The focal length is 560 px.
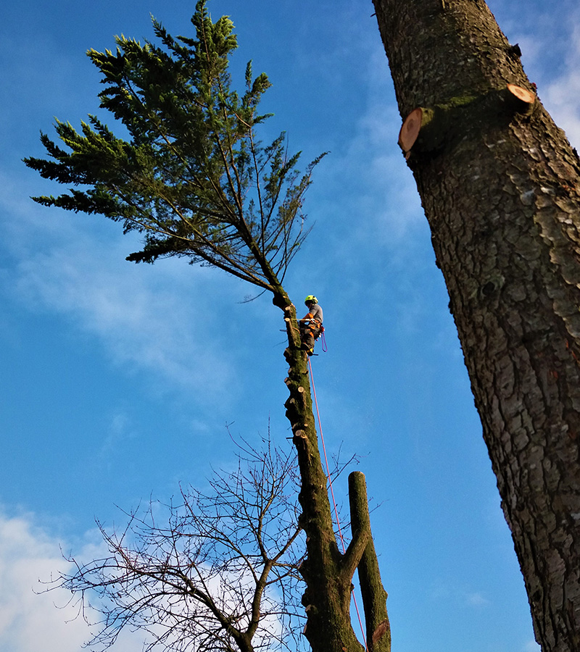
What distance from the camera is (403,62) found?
7.25 ft

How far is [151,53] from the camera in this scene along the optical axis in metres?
7.11

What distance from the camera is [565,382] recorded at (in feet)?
4.28

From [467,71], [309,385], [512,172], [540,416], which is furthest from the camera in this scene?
[309,385]

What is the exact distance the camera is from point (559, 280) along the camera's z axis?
4.72ft

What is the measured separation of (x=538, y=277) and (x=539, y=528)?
0.62 metres

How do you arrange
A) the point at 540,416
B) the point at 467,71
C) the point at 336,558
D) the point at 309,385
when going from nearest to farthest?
the point at 540,416 < the point at 467,71 < the point at 336,558 < the point at 309,385

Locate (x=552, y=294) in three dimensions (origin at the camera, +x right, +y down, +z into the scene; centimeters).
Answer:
(67, -8, 142)

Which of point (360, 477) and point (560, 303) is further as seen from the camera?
point (360, 477)

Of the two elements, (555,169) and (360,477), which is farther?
(360,477)

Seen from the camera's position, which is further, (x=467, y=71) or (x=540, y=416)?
(x=467, y=71)

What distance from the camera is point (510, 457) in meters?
1.38

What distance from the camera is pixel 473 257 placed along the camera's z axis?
1.62m

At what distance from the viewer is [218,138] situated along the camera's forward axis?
7043mm

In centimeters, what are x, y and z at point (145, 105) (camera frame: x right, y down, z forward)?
(-178, -271, 688)

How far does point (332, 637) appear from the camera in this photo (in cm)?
459

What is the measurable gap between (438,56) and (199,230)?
18.8 ft

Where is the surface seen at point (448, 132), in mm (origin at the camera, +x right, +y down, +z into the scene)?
(512, -627, 1811)

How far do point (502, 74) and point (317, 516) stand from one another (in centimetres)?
449

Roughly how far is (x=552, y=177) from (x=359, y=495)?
4709 mm

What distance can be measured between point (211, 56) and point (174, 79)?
55 cm

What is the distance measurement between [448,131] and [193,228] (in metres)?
5.89

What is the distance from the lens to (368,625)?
511 cm
